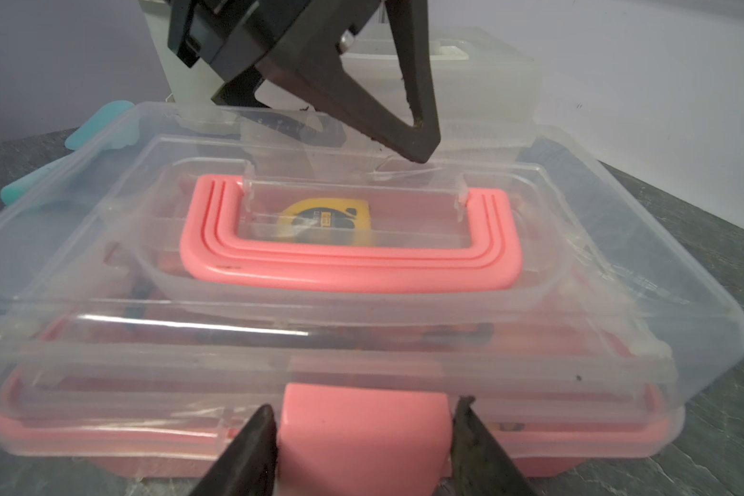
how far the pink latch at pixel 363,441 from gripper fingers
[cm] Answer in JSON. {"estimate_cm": 1.3}
